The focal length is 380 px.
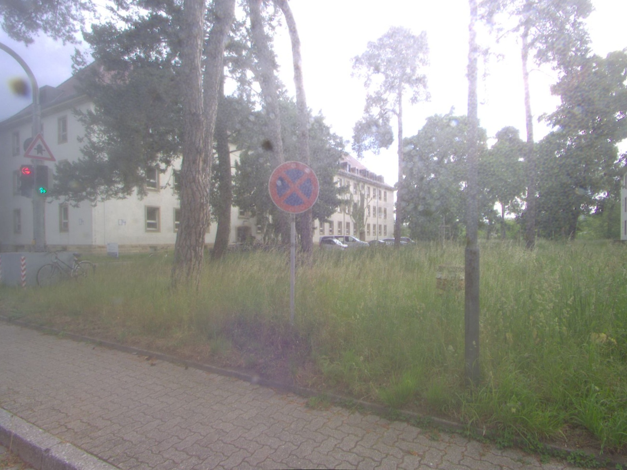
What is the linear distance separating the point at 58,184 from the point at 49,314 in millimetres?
11878

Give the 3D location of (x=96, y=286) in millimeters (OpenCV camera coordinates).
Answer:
(-3861, 884, 6824)

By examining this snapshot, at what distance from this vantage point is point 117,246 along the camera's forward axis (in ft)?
91.1

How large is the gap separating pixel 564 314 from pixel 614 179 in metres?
44.0

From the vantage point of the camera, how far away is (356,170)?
71.7 m

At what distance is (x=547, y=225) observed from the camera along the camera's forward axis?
44.1 m

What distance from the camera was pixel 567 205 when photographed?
4262cm

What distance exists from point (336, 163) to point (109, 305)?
2536 centimetres

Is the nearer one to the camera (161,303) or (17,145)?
(161,303)

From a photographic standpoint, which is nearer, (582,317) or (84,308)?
(582,317)

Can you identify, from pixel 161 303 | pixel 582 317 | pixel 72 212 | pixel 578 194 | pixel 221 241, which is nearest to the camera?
pixel 582 317

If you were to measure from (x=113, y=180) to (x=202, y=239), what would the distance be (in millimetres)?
10222

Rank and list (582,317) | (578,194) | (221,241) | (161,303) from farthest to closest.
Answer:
1. (578,194)
2. (221,241)
3. (161,303)
4. (582,317)

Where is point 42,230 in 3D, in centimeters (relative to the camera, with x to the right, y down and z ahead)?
(-2381, -38, 3363)

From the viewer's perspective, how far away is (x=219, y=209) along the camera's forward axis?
14.3 metres

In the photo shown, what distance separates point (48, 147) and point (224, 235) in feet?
26.4

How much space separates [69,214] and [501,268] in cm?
3840

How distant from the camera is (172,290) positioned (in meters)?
5.54

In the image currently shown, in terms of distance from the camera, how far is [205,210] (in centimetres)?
719

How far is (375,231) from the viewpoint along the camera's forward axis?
253ft

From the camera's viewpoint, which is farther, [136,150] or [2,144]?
[2,144]

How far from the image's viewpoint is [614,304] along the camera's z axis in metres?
4.34

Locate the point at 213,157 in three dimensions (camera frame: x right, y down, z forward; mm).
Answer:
(-1985, -1485, 7647)
